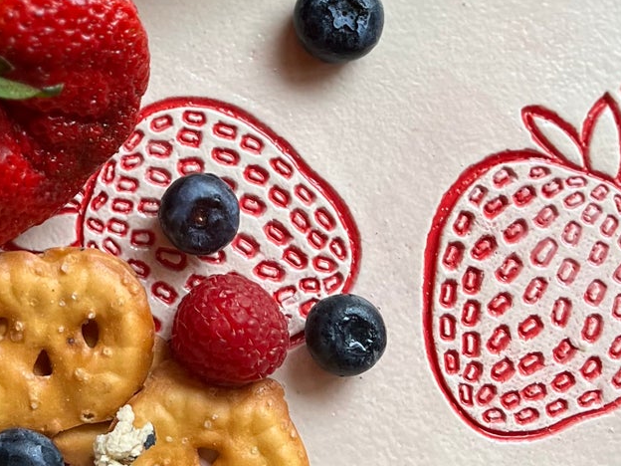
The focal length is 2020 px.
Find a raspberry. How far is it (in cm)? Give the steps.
Pixel: (229, 332)
Endpoints: (177, 309), (285, 355)
Span in pixels = √((285 - 177)² + (355 - 309)²) = 117 px
Actual span ≈ 2.1 cm
Distance from the camera = focal length · actual span / span in pixels = 2020 · 2.1 / 117 = 36.3 cm
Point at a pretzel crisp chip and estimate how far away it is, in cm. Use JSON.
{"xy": [45, 338], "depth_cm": 36.8}
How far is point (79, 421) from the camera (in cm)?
36.8
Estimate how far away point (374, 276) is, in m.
0.38
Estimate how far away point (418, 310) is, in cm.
38.0
